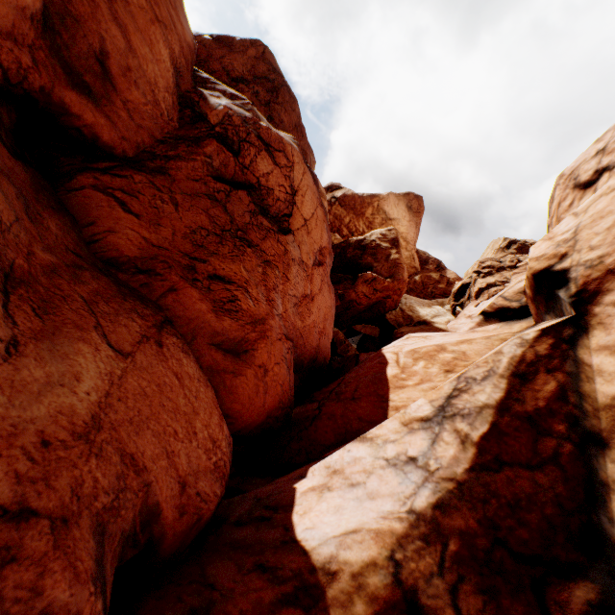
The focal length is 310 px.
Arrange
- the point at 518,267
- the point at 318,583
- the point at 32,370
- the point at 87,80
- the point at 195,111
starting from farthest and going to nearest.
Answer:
1. the point at 518,267
2. the point at 195,111
3. the point at 87,80
4. the point at 318,583
5. the point at 32,370

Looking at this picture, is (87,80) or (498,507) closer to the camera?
(498,507)

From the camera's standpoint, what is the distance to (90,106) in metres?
9.62

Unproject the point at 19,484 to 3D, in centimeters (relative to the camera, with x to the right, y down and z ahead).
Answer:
(-317, 195, 339)

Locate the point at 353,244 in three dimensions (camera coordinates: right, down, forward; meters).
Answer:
(5.52, -7.62, 37.22)

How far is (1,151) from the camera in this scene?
23.9 ft

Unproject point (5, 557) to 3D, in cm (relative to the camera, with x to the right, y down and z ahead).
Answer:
(-298, 247, 303)

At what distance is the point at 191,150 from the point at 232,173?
1889 millimetres

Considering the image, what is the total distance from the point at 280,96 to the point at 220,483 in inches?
1454

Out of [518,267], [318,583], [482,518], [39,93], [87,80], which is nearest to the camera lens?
[318,583]

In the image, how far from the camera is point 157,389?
6215mm

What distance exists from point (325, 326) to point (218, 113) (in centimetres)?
1219

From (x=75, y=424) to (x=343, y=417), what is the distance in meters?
8.61

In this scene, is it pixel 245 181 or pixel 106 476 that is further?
pixel 245 181

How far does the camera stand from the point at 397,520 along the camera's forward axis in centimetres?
554

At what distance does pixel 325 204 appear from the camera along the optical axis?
39750mm

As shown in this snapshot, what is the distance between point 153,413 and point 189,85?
15.9 meters

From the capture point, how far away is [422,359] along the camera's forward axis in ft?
40.0

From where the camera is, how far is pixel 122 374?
5613 mm

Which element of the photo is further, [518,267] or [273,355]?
[518,267]

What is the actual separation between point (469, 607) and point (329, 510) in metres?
2.61

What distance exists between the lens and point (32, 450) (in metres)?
3.72

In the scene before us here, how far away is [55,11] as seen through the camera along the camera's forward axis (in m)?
8.95
